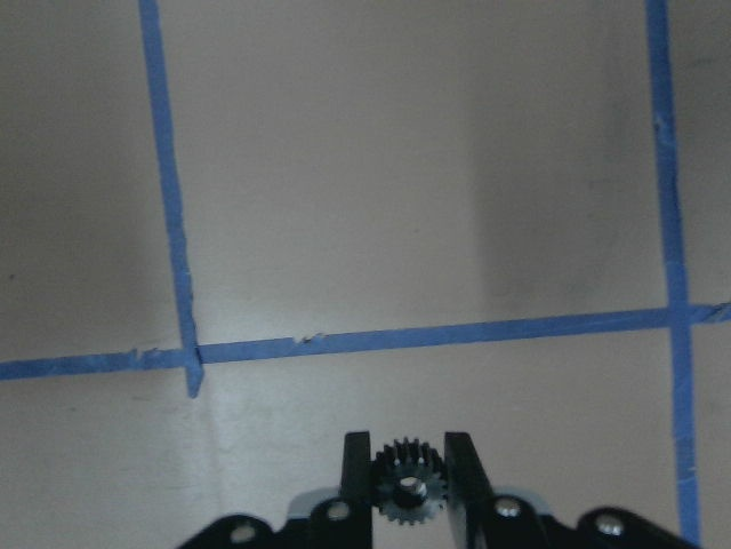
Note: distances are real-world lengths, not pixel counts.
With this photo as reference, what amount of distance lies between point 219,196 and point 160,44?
0.265 ft

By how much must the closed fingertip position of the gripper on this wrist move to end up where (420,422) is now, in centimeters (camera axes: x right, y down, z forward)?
(1.6, 1.9, 11.4)

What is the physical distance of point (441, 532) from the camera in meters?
0.12

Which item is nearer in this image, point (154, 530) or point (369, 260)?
point (369, 260)

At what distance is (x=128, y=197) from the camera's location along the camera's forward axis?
0.27 meters

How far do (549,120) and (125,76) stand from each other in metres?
0.21

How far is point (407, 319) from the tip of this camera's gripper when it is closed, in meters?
0.12

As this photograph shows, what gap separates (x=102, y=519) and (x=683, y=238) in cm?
33.8

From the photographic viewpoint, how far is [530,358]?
0.878 feet

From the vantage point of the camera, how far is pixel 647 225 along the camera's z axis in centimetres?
25.8

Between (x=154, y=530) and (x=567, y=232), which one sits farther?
(x=154, y=530)

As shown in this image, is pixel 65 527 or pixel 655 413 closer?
pixel 655 413

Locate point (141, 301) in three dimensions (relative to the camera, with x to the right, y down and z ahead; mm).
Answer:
(-119, 14, 279)

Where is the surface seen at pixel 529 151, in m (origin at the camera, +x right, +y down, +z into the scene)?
(0.078, -0.060, 0.258)

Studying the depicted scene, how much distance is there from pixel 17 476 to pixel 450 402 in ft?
0.80

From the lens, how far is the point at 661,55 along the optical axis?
250 mm

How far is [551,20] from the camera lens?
0.826 ft

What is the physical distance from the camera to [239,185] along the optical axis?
0.884 ft

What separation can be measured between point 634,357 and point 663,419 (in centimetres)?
3.5

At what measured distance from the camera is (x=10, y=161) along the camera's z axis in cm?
27.7

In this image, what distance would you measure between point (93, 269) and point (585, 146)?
0.844 feet

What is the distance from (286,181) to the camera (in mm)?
268

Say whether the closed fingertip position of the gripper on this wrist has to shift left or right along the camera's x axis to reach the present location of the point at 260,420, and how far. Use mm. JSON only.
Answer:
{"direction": "left", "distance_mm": 68}

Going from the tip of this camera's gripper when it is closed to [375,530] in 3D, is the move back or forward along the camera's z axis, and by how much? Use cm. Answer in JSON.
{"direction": "back", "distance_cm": 5.3}

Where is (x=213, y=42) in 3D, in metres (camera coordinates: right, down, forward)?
(-0.077, -0.115, 0.264)
